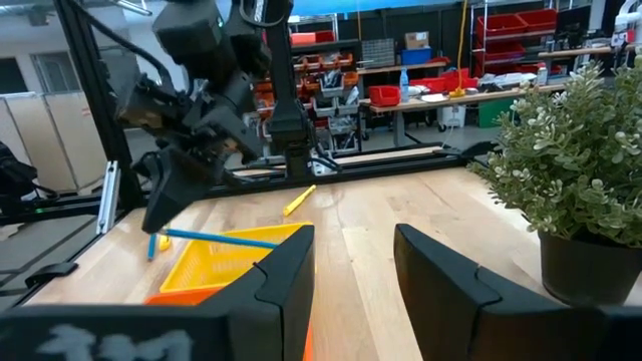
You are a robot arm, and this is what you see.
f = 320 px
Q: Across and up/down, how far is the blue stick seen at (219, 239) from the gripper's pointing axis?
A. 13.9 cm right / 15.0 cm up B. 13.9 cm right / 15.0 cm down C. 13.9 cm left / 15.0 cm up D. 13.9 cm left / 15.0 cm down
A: D
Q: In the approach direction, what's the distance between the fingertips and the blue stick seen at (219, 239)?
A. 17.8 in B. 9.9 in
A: B
